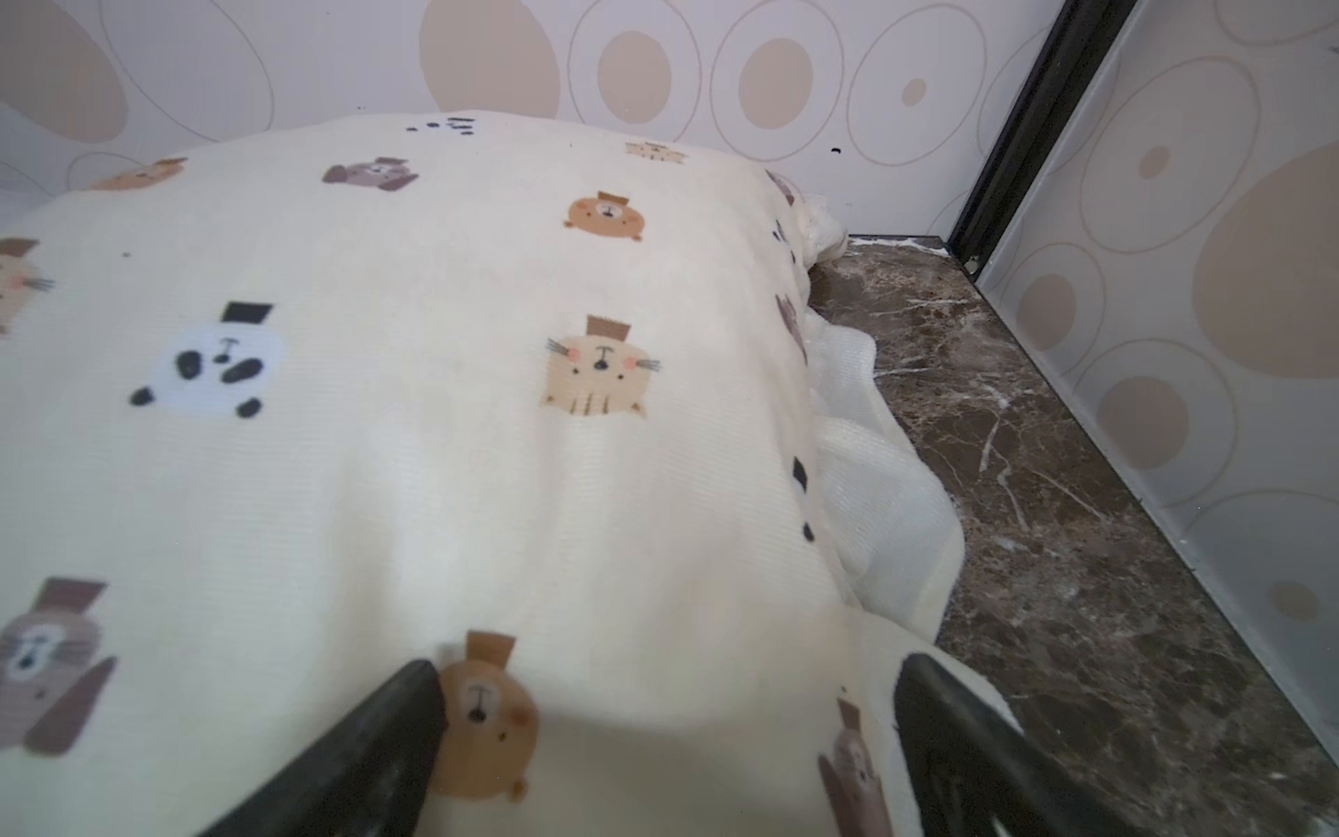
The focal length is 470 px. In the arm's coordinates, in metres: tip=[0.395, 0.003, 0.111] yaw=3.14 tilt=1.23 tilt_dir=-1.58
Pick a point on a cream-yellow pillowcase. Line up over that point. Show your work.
Cream-yellow pillowcase: at (434, 434)
Where the gripper would land: (667, 684)
Offset right in the image ≈ -0.054 m
Offset up in the image ≈ 0.040 m
Image right, in the arm's axes = (cos(yaw), sin(yaw)) = (cos(3.14), sin(3.14)) = (-1.000, 0.002)
Image up, in the arm's axes = (-sin(yaw), cos(yaw)) = (-0.002, -1.000)
Move = offset right · image right + offset up · image up = -0.054 · (-1.000, 0.002) + 0.040 · (-0.002, -1.000) = (0.054, -0.040) m
Goal = tip + move = (0.395, 0.003) + (0.054, -0.040) = (0.449, -0.037) m
Length of the move = √(0.054² + (-0.040)²) = 0.067 m
Already lined up (within 0.02 m)? 0.067 ≥ 0.02, so no
